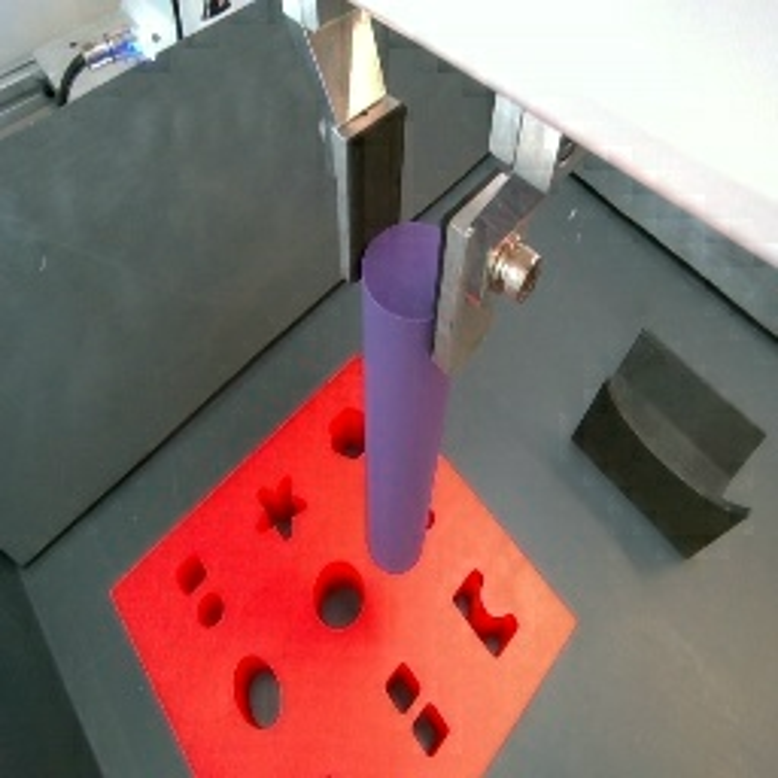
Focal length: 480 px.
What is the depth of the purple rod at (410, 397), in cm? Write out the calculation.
Real size ≈ 3.0 cm
Edge pixels: (367, 399), (446, 396)
Size in the image = √((446 - 367)² + (399 - 396)²) = 79 px
Distance from the camera = focal length · real size / size in the image = 480 · 3.0 / 79 = 18.2 cm
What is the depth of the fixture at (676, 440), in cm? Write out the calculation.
Real size ≈ 11.3 cm
Edge pixels: (625, 493), (721, 396)
Size in the image = √((721 - 625)² + (493 - 396)²) = 136 px
Distance from the camera = focal length · real size / size in the image = 480 · 11.3 / 136 = 39.9 cm
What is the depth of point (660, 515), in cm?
39.4
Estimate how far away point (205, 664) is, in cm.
30.7
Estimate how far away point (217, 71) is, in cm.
40.9
